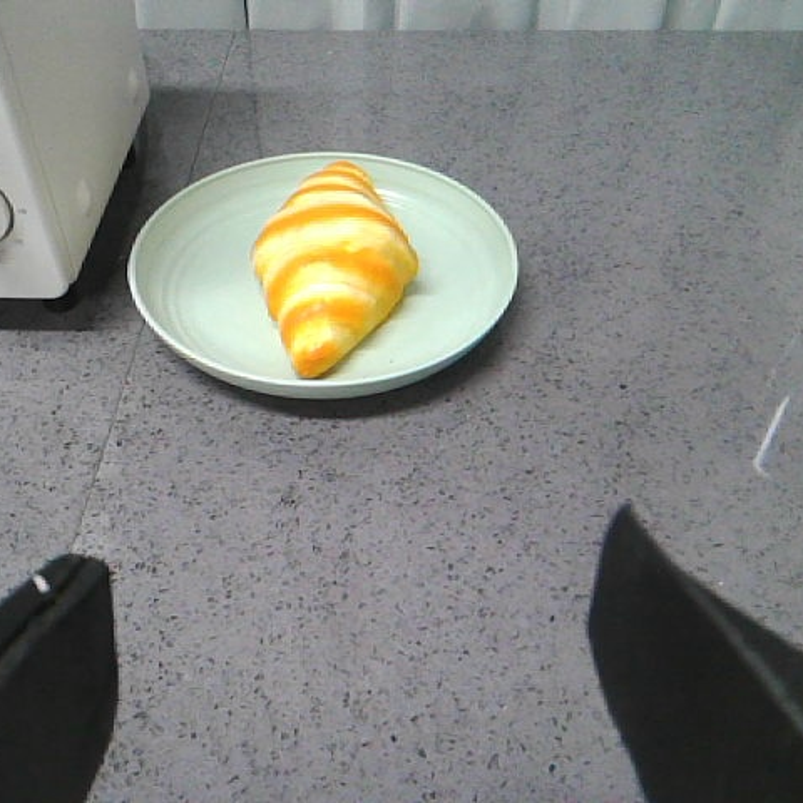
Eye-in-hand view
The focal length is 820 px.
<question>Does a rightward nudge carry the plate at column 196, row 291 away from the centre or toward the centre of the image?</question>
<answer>toward the centre</answer>
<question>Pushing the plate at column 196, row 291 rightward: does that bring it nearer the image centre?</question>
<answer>yes</answer>
